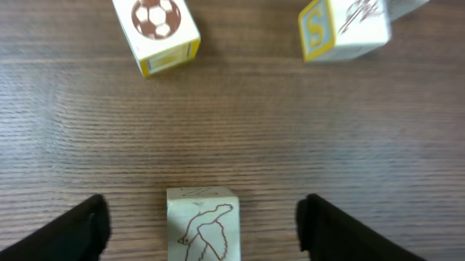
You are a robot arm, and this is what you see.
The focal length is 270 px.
(1) How far is it from the fingertips to the J-marked cube at [159, 26], in centimeters?
Solution: 7.7
